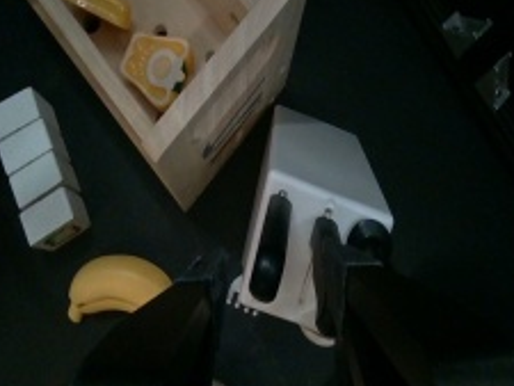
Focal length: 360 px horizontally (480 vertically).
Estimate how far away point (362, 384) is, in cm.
11.1
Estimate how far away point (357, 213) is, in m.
0.18
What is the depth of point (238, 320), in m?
0.30
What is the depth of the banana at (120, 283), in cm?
27.4
